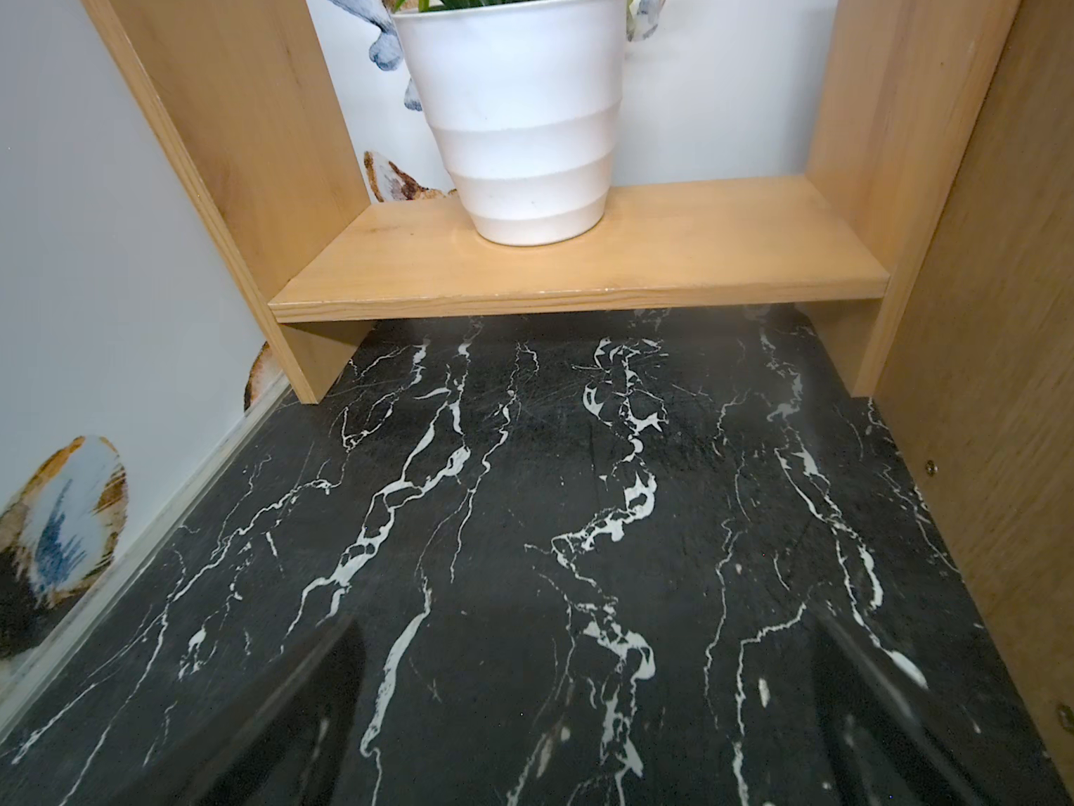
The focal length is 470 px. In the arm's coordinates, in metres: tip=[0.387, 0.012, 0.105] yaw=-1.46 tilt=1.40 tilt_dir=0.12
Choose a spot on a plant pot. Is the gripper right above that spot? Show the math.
Plant pot: pixel (519, 107)
Going straight down, the gripper lands at: (605, 797)
Gap right in the image ≈ -0.030 m
Gap up in the image ≈ 0.220 m
Image right, in the arm's axes = (cos(yaw), sin(yaw)) = (cos(-1.46), sin(-1.46)) = (0.111, -0.994)
Image up, in the arm's axes = (-sin(yaw), cos(yaw)) = (0.994, 0.111)
Move = gap right · image right + gap up · image up = -0.030 · (0.111, -0.994) + 0.220 · (0.994, 0.111) = (0.215, 0.054) m
Goal = tip + move = (0.387, 0.012) + (0.215, 0.054) = (0.602, 0.066) m
Length of the move = √(0.215² + 0.054²) = 0.222 m
Lined up (within 0.02 m)? 0.222 ≥ 0.02, so no
